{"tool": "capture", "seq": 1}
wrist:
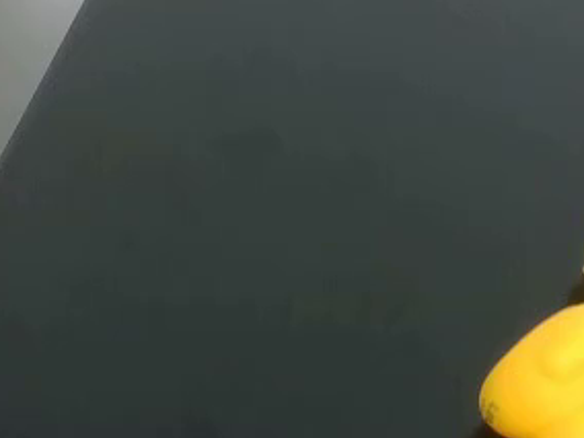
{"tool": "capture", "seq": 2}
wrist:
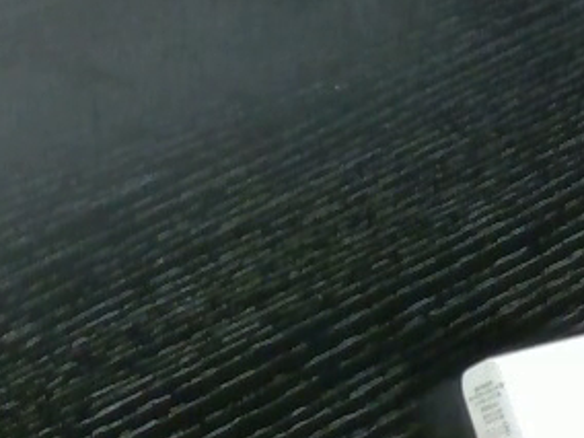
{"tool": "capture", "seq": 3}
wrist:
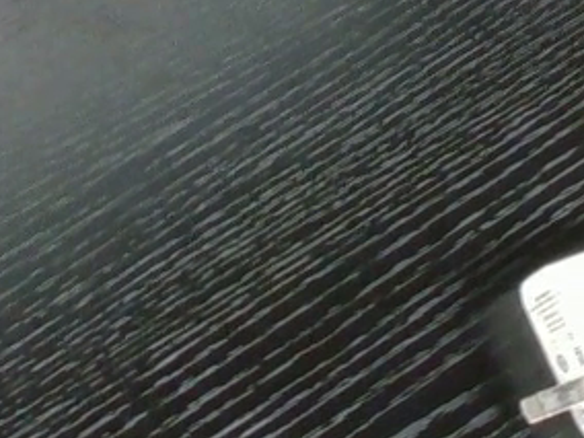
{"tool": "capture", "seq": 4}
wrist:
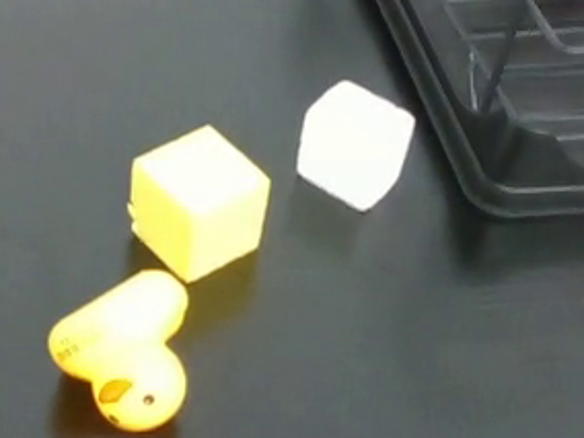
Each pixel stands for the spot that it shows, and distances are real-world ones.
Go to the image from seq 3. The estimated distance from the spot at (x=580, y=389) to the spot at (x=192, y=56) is 14.2cm.
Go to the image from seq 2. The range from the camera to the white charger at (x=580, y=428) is 32.3cm.
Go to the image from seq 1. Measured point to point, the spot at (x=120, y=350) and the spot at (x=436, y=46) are 24.7cm apart.
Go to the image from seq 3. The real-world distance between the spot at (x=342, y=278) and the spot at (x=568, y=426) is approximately 7.2cm.
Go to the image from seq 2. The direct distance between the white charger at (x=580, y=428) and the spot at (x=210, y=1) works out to 16.5cm.
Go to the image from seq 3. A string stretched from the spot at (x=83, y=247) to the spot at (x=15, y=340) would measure 3.1cm.
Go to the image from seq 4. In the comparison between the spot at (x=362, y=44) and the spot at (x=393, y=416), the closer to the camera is the spot at (x=393, y=416).
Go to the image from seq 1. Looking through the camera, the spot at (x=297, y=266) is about 41.3cm away.
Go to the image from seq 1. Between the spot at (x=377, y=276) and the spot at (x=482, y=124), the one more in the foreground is the spot at (x=377, y=276).
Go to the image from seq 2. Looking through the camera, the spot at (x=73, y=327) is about 32.9cm away.
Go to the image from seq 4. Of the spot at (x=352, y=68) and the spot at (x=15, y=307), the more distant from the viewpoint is the spot at (x=352, y=68).
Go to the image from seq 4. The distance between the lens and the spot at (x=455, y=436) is 42.0cm.
